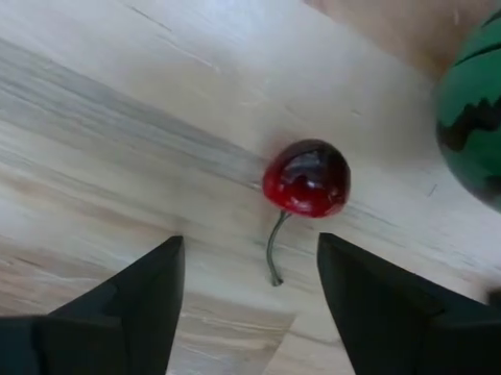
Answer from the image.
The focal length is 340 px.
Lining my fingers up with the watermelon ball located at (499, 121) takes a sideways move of 1.9 in right.
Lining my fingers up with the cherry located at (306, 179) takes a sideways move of 0.5 in right.
